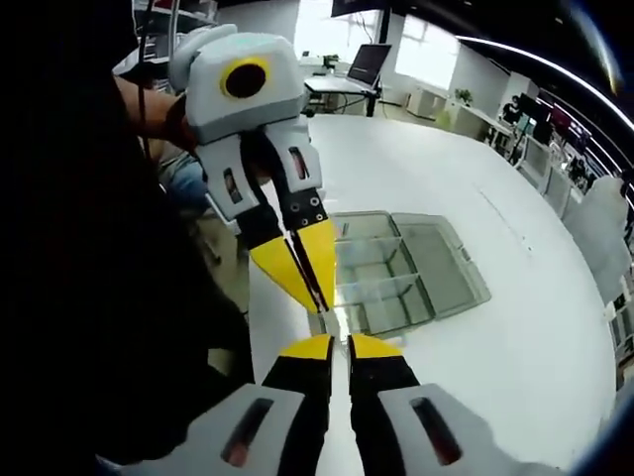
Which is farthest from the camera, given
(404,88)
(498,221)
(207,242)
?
(404,88)

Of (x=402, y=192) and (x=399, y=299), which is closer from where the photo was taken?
(x=399, y=299)

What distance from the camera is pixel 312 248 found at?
11.4 centimetres

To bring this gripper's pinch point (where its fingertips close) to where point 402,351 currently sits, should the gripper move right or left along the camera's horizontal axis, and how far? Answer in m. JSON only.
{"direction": "right", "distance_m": 0.069}

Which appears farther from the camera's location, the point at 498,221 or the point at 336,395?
the point at 498,221

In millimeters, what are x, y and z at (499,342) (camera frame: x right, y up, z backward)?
(247, -149, -210)

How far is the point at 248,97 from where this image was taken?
0.299ft

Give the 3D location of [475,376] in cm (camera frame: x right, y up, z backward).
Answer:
(18.4, -17.3, -18.1)

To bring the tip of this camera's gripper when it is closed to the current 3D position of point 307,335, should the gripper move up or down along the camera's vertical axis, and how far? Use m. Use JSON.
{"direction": "down", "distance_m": 0.047}

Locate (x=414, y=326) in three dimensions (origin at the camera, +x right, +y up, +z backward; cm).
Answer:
(8.3, -8.6, -18.9)

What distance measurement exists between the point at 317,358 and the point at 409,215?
27.1 cm

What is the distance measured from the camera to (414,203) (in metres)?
0.389

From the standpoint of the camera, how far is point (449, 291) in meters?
0.248

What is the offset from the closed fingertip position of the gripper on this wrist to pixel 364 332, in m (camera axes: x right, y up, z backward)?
(0.024, -0.046, -0.090)

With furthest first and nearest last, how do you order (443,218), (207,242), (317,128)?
1. (207,242)
2. (317,128)
3. (443,218)

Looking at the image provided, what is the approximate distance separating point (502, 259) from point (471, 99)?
4.790 metres

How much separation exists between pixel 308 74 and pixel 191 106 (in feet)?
9.466

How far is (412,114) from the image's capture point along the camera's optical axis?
3.935 m

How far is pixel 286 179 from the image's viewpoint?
0.393 ft

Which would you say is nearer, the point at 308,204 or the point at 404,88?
the point at 308,204

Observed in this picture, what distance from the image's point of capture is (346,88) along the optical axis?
2.306ft

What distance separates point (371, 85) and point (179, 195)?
94.7cm

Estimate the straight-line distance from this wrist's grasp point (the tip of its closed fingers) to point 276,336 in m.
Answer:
0.119

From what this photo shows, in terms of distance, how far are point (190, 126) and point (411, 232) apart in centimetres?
29.7

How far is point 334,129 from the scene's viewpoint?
61.2cm

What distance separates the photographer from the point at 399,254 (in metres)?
0.264

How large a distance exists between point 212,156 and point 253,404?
13.4 centimetres
